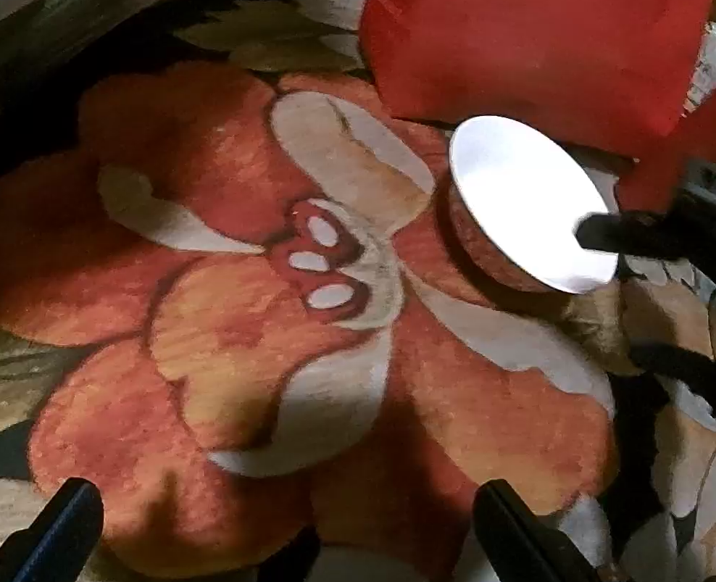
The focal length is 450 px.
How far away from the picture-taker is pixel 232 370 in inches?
7.23

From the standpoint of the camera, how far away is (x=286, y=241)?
8.67 inches

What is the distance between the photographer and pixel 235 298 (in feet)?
0.651

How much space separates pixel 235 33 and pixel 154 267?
21.1 centimetres

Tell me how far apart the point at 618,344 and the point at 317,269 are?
0.698 feet

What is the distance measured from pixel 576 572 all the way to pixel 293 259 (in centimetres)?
18.2

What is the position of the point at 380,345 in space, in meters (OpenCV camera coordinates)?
(0.011, 0.026, 0.211)

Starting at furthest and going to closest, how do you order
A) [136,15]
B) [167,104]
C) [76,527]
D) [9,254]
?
[136,15], [167,104], [9,254], [76,527]

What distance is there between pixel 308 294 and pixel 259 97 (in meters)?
0.142

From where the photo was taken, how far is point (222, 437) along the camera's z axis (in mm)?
170

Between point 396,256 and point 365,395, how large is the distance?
0.254ft

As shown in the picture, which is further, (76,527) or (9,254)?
(9,254)

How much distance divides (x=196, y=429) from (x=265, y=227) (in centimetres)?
10.5

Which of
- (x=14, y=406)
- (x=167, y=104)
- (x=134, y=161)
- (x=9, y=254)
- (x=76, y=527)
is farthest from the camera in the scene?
(x=167, y=104)

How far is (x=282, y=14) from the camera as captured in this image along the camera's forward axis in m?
0.320

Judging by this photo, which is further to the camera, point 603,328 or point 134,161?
point 603,328

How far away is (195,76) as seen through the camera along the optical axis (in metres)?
0.256

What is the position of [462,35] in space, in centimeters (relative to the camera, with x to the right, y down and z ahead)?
(6.6, -15.1, 22.8)

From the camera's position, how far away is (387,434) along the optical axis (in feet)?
0.633

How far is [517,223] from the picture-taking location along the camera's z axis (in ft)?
0.845

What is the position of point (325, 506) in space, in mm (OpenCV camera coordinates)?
(-12, 89, 171)

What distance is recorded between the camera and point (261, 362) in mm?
190

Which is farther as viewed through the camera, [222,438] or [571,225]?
[571,225]
